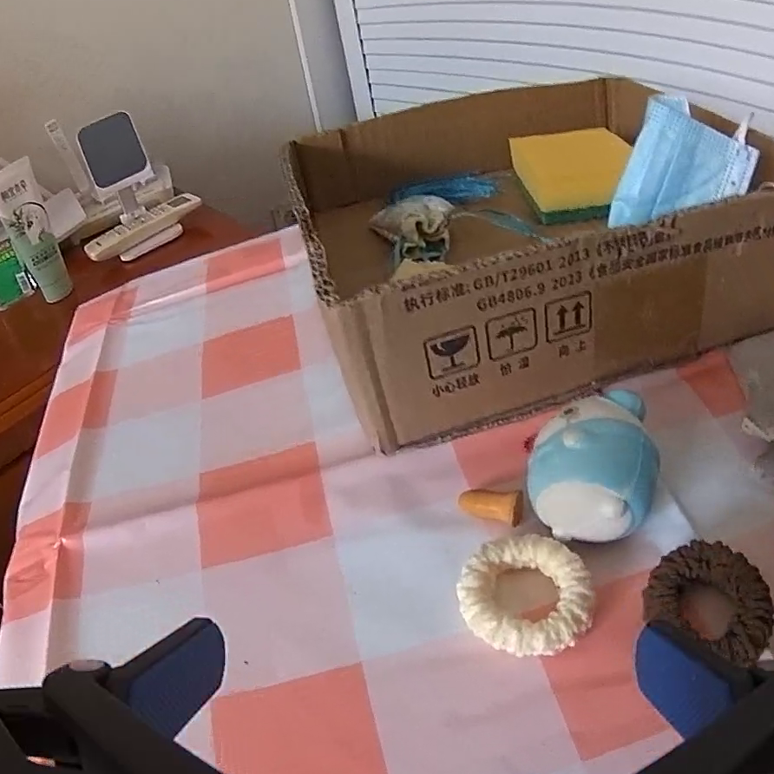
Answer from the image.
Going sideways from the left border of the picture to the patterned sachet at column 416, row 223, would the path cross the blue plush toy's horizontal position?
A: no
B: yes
A
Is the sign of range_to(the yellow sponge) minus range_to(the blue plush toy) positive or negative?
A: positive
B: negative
A
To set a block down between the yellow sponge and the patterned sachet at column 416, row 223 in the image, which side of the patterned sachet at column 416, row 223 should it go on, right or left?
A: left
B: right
B
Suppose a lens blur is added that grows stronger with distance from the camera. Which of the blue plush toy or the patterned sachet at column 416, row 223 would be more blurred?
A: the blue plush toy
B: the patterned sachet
B
